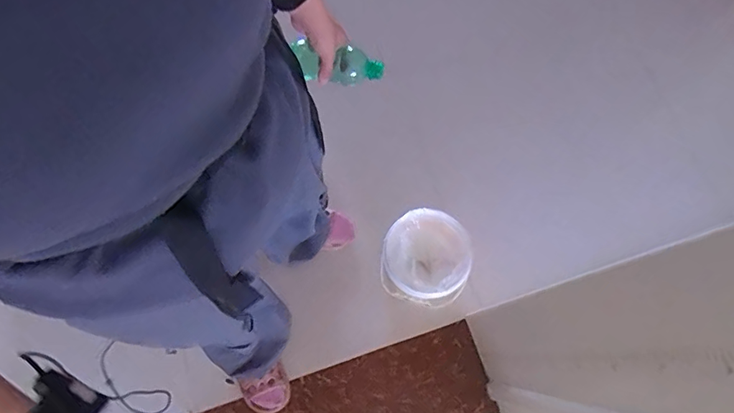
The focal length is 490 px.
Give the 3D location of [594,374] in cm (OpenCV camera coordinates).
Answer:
(31.5, 23.2, 67.1)

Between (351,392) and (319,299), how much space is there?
0.256m

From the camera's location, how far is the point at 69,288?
1.222 feet

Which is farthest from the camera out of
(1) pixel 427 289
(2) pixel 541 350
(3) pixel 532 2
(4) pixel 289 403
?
(3) pixel 532 2

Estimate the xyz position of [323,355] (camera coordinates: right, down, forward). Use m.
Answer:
(-0.117, 0.397, 1.291)

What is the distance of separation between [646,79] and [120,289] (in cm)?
198.7

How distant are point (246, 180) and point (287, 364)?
0.993 metres

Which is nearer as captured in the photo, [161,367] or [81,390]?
[81,390]

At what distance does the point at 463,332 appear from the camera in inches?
51.00

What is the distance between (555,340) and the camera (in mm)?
775

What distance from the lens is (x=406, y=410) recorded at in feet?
4.068

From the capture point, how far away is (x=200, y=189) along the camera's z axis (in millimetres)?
377

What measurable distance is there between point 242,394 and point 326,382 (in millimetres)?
217

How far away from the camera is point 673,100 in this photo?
1598 millimetres

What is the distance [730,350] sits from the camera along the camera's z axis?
1.392ft

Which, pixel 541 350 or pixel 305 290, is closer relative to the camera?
pixel 541 350

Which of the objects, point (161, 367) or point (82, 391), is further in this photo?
point (161, 367)

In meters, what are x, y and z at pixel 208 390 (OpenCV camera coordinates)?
(-0.404, 0.469, 1.238)

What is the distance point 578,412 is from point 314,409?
28.11 inches

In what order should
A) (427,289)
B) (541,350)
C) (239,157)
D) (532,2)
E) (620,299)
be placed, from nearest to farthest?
(239,157)
(620,299)
(541,350)
(427,289)
(532,2)

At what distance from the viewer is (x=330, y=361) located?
1.288 meters

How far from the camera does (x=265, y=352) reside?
1.149 meters

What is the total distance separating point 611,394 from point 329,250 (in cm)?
84.6
